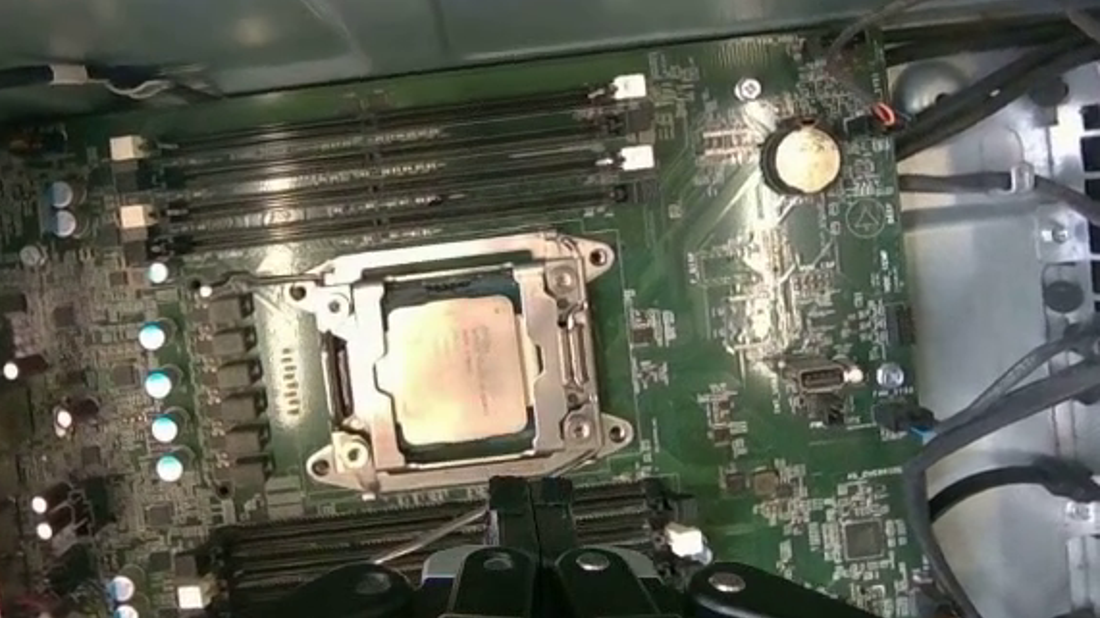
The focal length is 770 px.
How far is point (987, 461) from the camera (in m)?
0.251
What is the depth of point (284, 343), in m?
0.239
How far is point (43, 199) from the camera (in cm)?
23.8
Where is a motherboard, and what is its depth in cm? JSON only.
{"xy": [773, 303], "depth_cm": 23.9}
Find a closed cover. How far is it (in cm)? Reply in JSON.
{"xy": [588, 345], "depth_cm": 23.4}
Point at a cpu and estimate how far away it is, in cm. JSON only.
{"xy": [469, 370], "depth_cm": 23.1}
